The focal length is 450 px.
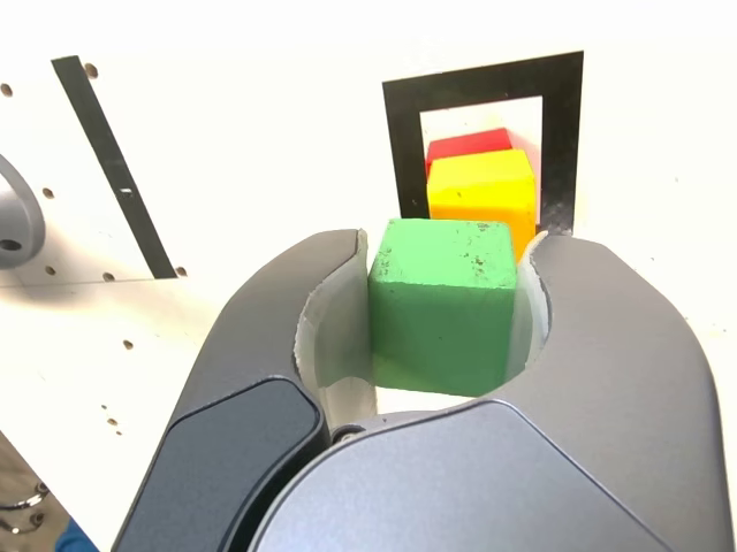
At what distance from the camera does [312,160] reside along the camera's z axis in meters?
0.263

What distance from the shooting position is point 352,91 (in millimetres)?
239

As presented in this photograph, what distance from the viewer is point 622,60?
209 millimetres

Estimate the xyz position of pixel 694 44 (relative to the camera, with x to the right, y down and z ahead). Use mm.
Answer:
(149, -105, 201)

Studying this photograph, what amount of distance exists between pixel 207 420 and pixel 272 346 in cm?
1.7

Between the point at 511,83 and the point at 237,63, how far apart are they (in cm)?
14.5

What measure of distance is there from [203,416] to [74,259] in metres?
0.333

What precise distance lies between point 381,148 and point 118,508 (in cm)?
54.1

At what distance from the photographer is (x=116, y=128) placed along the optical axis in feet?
0.902

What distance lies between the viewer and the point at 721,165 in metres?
0.225

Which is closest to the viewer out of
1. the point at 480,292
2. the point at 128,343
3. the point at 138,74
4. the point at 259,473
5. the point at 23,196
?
the point at 259,473

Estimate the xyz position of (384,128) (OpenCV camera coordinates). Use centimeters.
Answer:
(1.0, -8.1, 24.6)

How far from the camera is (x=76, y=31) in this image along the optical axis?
0.817 feet

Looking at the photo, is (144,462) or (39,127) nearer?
(39,127)

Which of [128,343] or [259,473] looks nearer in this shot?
[259,473]

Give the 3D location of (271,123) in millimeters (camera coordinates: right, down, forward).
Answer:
(-54, -87, 256)

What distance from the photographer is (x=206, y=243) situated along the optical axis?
30.7 cm

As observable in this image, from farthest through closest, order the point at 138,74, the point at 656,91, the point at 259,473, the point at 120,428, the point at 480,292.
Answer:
the point at 120,428 > the point at 138,74 > the point at 656,91 > the point at 480,292 > the point at 259,473

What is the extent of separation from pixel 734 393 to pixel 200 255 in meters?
0.368

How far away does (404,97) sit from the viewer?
9.27 inches

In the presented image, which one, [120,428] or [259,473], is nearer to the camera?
[259,473]

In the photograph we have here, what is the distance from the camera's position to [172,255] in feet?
1.044

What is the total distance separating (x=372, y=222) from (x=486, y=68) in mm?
105
